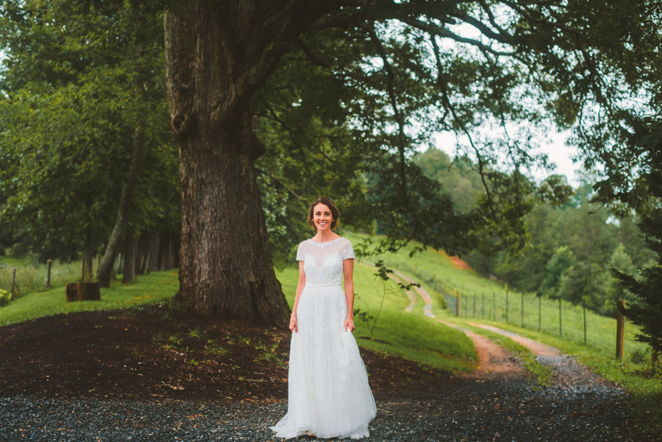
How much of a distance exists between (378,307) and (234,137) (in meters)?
24.0

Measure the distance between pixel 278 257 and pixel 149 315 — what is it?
14.2 metres

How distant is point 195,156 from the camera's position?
10.1m

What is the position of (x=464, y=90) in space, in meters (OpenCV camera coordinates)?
(3.69, -3.60, 14.50)

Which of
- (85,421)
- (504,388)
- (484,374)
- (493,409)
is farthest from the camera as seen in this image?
(484,374)

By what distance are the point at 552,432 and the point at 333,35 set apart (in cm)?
1132

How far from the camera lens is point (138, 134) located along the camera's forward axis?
18.4 meters

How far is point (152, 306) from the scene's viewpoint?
10414 millimetres

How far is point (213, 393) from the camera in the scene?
716 cm

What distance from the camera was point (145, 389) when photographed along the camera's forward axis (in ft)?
22.3

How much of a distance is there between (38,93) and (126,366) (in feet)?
48.6

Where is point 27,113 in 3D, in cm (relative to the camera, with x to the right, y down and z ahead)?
(-993, -351, 1716)

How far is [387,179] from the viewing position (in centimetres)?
1434

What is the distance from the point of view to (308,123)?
15461 mm

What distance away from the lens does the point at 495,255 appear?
50.5 feet

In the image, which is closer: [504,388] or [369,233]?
[504,388]

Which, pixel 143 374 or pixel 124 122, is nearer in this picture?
pixel 143 374

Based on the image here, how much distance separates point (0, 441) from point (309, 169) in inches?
552

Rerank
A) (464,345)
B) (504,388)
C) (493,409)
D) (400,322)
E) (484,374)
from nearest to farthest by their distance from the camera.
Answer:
(493,409) < (504,388) < (484,374) < (464,345) < (400,322)

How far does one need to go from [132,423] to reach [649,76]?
10.1m

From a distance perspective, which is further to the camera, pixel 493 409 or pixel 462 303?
pixel 462 303

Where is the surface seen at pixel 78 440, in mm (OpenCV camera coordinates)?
(-2362, 2056, 4902)

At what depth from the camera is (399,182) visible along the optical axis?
14039 millimetres
